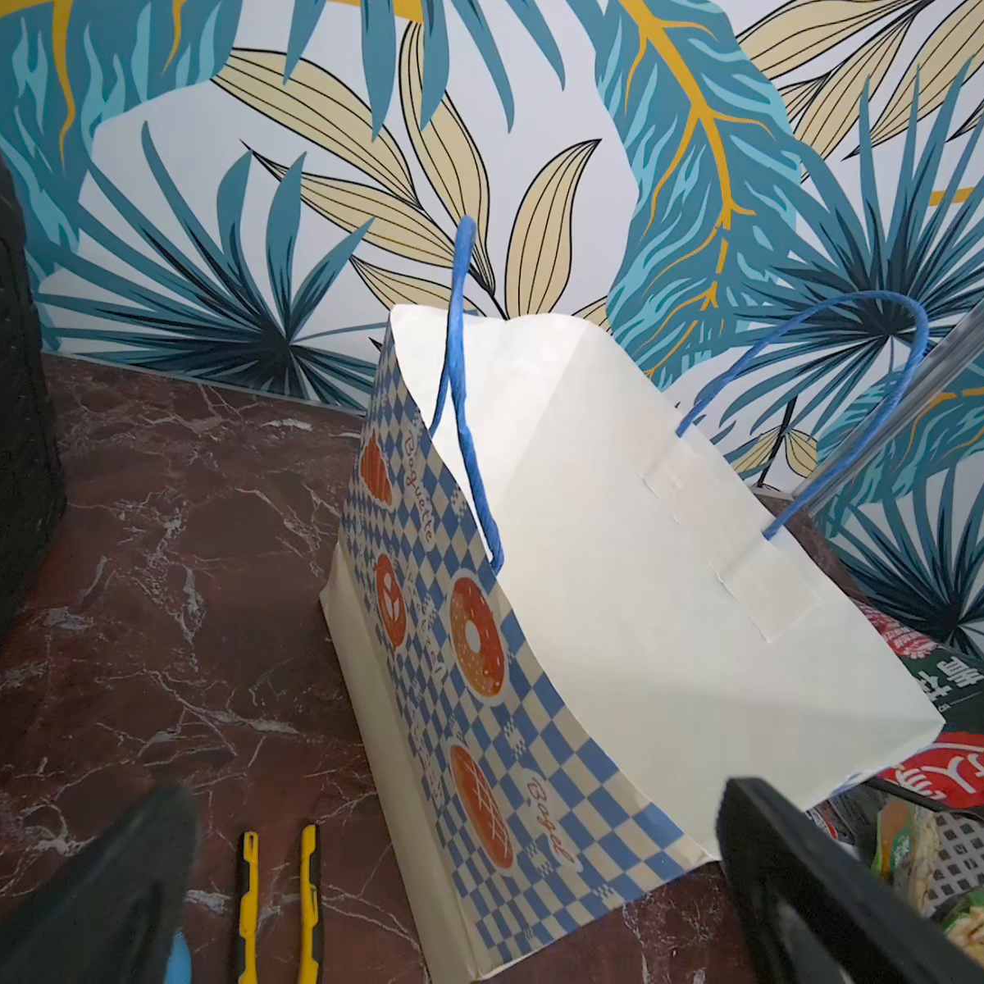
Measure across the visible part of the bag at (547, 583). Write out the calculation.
Physical size ≈ 27.4 cm
Edges: (402, 306), (695, 866)
Size in the image = √((695 - 402)² + (866 - 306)²) = 632 px
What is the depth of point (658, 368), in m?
0.751
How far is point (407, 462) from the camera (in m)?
0.271
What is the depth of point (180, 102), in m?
0.476
